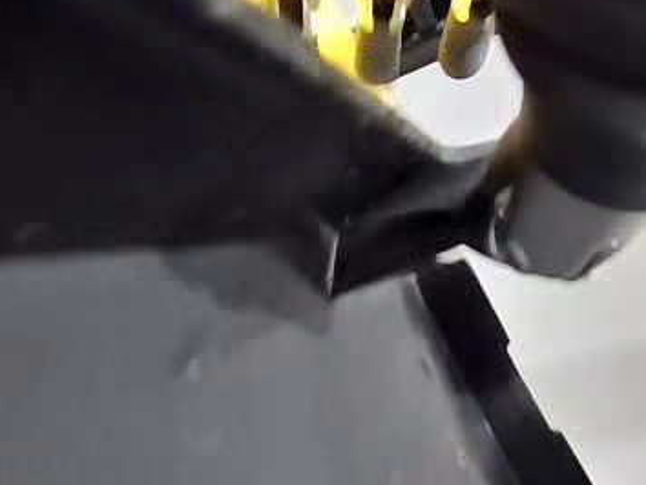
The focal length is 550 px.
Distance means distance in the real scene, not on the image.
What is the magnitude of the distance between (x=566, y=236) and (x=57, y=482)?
68mm

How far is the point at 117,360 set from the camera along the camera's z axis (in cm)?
6.4

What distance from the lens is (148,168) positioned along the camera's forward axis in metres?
0.071

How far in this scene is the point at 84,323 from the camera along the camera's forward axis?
6.3 centimetres

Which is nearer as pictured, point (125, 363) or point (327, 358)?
point (125, 363)

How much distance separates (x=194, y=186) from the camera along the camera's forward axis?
0.266 ft

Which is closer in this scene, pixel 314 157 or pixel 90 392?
pixel 90 392

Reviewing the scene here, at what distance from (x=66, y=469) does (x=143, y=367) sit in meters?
0.016

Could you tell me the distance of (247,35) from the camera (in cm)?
7.5

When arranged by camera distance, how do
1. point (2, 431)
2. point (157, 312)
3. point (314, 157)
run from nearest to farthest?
1. point (2, 431)
2. point (157, 312)
3. point (314, 157)

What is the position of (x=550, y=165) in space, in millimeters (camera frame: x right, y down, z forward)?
(29, -10, 69)

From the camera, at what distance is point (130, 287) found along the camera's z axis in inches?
2.82

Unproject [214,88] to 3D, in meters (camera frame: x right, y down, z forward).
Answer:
(-0.014, -0.021, 0.074)

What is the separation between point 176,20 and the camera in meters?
0.066

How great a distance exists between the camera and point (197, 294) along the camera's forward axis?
0.272 ft

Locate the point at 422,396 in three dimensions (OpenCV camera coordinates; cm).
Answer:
(2.8, 4.2, 15.3)

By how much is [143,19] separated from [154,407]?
43mm

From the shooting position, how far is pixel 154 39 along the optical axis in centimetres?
6.2

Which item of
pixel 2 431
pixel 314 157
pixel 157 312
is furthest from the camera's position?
pixel 314 157

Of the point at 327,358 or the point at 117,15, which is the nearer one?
the point at 117,15

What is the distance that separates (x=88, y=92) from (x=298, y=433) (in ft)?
0.189

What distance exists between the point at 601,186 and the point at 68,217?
64 mm
